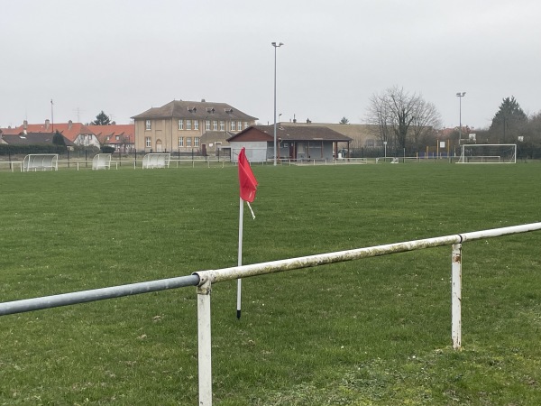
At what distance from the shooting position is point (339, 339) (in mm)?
5312

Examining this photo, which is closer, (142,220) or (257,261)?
(257,261)

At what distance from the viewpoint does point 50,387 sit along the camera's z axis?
14.0ft

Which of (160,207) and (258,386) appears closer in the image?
(258,386)

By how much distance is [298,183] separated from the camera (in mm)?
25844

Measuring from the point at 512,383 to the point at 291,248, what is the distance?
5.78 m

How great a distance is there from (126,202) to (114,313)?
1125 centimetres

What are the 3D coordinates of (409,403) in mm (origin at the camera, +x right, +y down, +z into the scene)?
(932, 1342, 4004)

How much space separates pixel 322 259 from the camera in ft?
12.5

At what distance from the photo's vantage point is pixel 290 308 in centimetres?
638

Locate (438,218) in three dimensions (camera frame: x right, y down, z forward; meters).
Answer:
(3.75, 0.35, 13.34)

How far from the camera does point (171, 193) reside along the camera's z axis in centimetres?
2045

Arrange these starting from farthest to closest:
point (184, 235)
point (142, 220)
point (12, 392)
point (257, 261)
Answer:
1. point (142, 220)
2. point (184, 235)
3. point (257, 261)
4. point (12, 392)

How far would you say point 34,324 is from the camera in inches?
229

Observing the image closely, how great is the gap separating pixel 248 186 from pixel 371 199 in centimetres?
1240

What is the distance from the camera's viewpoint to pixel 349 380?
14.4ft

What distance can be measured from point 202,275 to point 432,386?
2070 mm

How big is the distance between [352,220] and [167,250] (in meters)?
4.94

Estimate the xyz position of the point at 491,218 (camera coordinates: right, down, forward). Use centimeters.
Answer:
(487, 35, 1316)

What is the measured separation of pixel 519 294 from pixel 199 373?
4708mm

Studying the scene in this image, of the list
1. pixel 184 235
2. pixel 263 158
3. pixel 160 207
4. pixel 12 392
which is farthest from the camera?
pixel 263 158

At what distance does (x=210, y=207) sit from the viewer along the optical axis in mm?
16156

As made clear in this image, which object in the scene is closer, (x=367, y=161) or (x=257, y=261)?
(x=257, y=261)
